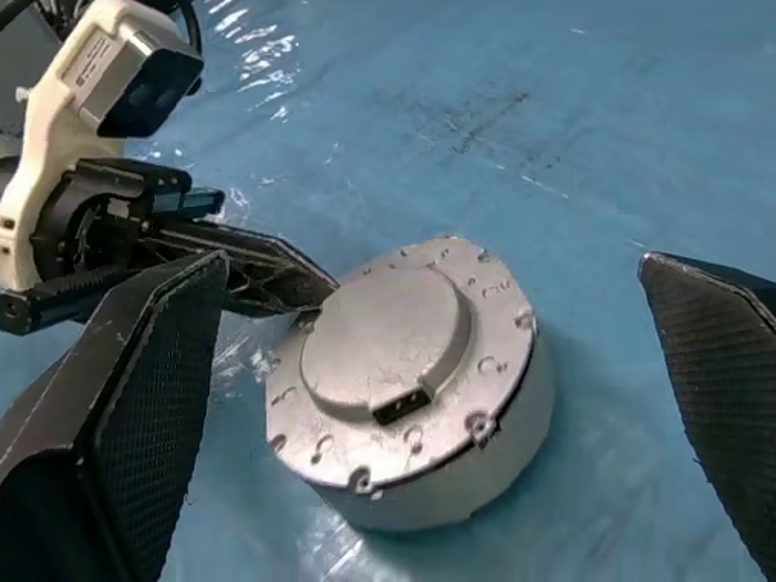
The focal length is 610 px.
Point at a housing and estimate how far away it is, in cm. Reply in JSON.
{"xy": [410, 377], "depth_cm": 16.4}
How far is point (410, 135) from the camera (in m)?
0.350
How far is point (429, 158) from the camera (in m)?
0.324
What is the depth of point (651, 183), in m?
0.249
